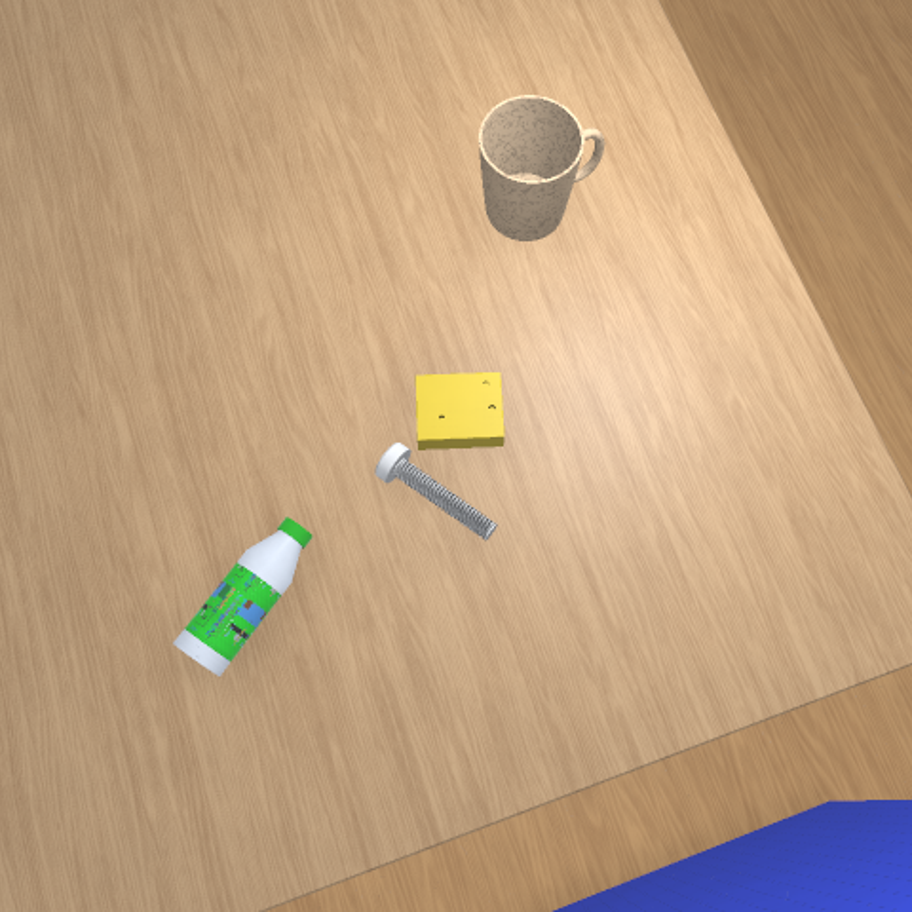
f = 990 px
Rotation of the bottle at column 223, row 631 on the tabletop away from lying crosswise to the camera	55 degrees
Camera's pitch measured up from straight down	20 degrees
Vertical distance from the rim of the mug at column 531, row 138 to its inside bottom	0.109 meters
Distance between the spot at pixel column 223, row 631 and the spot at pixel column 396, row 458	0.212 meters
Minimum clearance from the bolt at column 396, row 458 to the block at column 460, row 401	0.010 meters
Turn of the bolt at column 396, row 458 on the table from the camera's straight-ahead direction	52 degrees
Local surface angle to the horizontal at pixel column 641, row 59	0 degrees
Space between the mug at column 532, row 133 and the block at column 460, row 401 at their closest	0.159 meters
